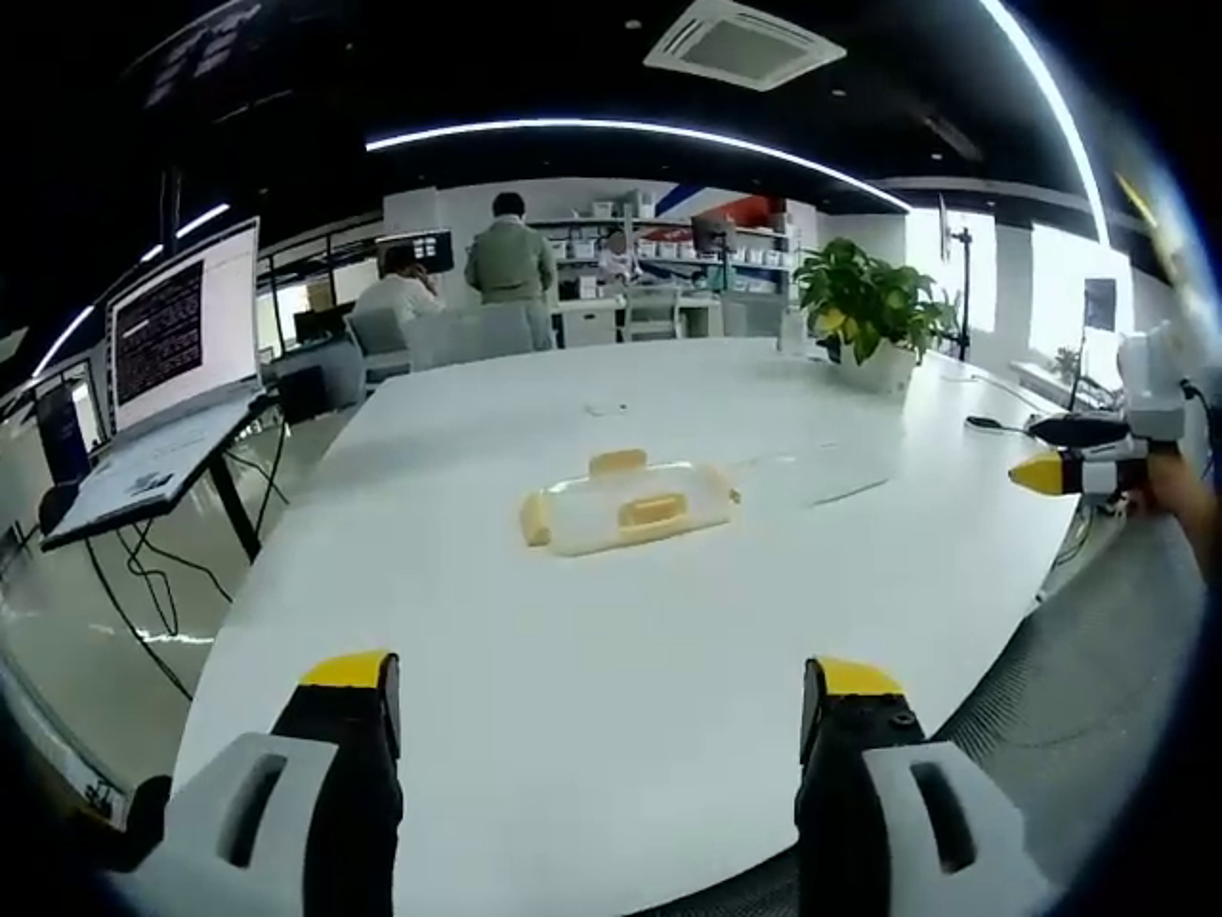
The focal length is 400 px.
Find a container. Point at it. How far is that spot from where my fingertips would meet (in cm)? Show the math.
Where the fingertips would meet: at (598, 627), depth ≈ 12.4 cm
Container: at (613, 514), depth ≈ 35.9 cm
Forward = object depth - fingertip depth = 35.9 - 12.4 = 23.5 cm
Right of the fingertips ≈ 0.9 cm
Down from the fingertips ≈ -1.2 cm
Straight-line distance = sqrt(forward^2 + right^2 + down^2) = sqrt(23.5^2 + 0.9^2 + (-1.2)^2) = 23.5 cm
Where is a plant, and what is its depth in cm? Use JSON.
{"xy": [863, 300], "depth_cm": 64.3}
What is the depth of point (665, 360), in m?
0.991
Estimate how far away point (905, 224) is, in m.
4.530
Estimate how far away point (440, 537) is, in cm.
35.4
